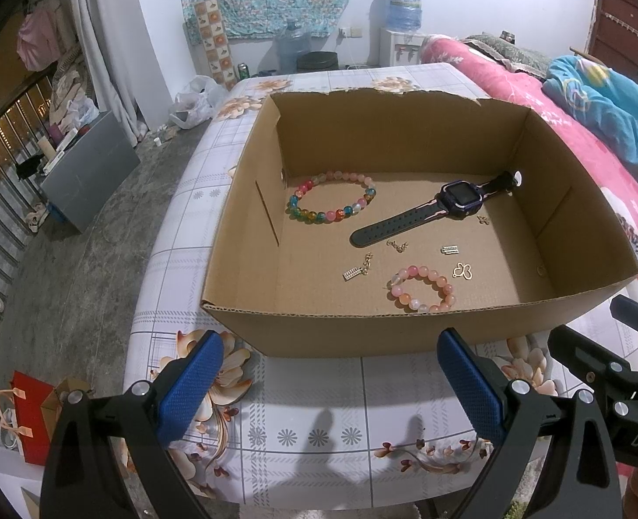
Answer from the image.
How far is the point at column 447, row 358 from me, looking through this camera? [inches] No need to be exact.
4 in
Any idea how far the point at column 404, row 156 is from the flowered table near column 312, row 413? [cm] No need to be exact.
28 cm
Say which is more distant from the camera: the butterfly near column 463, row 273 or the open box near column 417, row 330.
The butterfly
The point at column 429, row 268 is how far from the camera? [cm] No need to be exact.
23 cm
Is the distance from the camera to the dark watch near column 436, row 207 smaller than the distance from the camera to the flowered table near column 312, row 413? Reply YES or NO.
NO
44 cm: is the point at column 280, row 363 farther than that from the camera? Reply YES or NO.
NO
